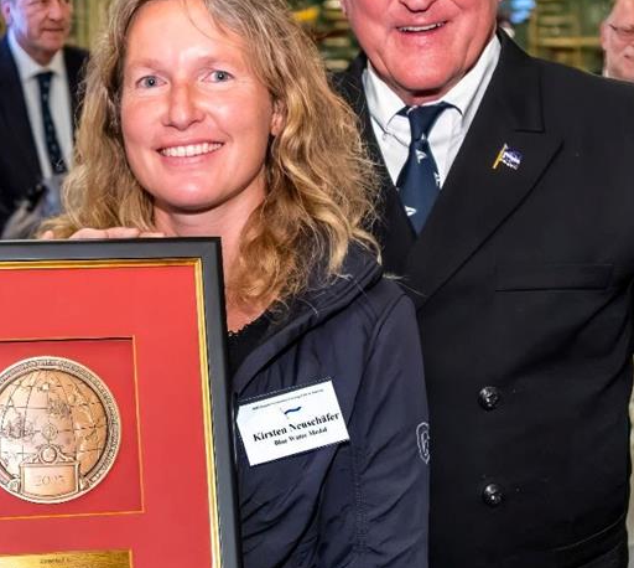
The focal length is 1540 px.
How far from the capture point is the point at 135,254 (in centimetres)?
142

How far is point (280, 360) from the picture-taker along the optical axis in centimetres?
160

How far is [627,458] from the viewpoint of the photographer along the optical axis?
1.95m

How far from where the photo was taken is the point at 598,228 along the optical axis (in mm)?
1901

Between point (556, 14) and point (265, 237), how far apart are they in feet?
22.5

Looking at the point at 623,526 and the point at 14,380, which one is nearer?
the point at 14,380

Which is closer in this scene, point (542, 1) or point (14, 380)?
point (14, 380)

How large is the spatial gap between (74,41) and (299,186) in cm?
500

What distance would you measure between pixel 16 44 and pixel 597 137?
3942mm

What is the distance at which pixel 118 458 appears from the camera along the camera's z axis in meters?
1.38

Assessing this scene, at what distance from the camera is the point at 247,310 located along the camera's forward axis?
66.3 inches

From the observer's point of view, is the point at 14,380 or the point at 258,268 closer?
the point at 14,380

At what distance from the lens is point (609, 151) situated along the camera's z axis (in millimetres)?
1940

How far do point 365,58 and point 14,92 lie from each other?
3597 mm

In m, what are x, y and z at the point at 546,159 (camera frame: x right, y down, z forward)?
(0.29, -0.16, 1.95)

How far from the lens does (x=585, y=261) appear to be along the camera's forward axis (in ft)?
6.21

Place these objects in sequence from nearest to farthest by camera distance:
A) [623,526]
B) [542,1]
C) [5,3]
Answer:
[623,526] < [5,3] < [542,1]

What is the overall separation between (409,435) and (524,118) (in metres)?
0.56

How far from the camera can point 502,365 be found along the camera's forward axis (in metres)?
1.88

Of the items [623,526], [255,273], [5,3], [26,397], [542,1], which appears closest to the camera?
[26,397]

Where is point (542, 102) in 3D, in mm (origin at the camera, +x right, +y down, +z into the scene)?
(291, -234, 1995)

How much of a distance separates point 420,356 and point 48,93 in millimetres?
4154

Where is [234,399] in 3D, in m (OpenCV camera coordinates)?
(-0.08, 0.12, 1.57)
